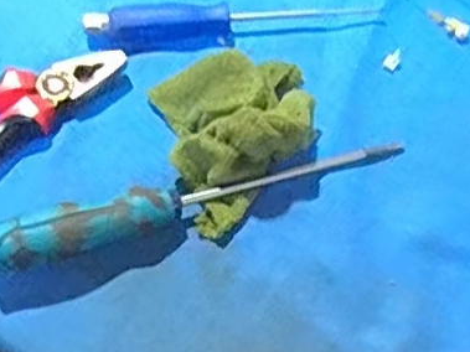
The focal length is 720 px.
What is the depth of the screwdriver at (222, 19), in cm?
45.7
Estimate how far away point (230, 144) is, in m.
0.39
